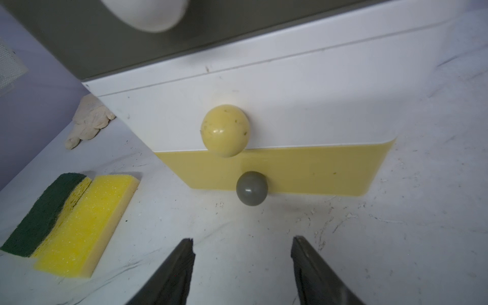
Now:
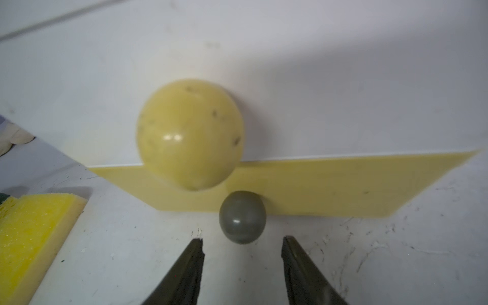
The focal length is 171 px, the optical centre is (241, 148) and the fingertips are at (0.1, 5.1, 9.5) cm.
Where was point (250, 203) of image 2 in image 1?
[257, 179]
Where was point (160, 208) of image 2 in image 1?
[193, 187]
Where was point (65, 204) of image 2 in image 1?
[127, 182]
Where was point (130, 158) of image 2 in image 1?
[182, 146]
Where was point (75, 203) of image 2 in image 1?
[133, 182]
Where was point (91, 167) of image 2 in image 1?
[156, 152]
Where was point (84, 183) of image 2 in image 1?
[136, 169]
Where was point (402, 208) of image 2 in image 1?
[371, 190]
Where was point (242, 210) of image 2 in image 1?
[251, 183]
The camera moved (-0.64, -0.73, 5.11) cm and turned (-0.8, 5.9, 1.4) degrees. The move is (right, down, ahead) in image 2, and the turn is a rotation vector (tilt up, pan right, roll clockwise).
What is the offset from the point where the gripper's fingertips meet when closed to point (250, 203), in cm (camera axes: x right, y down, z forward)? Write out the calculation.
In image 1: (257, 179)
Lens distortion: small
With the camera's turn undone = (257, 179) rotated by (0.8, -5.9, -1.4) degrees = (240, 176)
Shift in y = 176 - 203 = -27 px
Pixels from centre = 176 - 148 = 28 px
Depth = (focal length · move down - pixels from centre · move ahead) / shift = (171 · (-0.73) - 28 · 5.11) / (-27) = (-124.83 - 143.08) / (-27) = -267.91 / (-27) = 9.9 cm
Right of the camera ≈ 0.5 cm
Down from the camera ≈ 2.9 cm
From the fingertips = (right, down, depth) - fingertips = (0.5, 2.9, 9.9) - (0.1, 5.1, 9.5) = (0.4, -2.2, 0.4) cm
Between the fingers? maybe
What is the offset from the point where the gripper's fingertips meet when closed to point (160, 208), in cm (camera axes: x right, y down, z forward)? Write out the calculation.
In image 1: (193, 187)
Lens distortion: small
With the camera's turn undone = (193, 187) rotated by (0.8, -5.9, -1.4) degrees = (175, 187)
Shift in y = 187 - 208 = -21 px
Pixels from centre = 187 - 148 = 39 px
Depth = (focal length · move down - pixels from centre · move ahead) / shift = (171 · (-0.73) - 39 · 5.11) / (-21) = (-124.83 - 199.29) / (-21) = -324.12 / (-21) = 15.4 cm
Right of the camera ≈ -7.3 cm
Down from the camera ≈ 5.0 cm
From the fingertips = (right, down, depth) - fingertips = (-7.3, 5.0, 15.4) - (0.1, 5.1, 9.5) = (-7.4, -0.1, 5.9) cm
Between the fingers? no
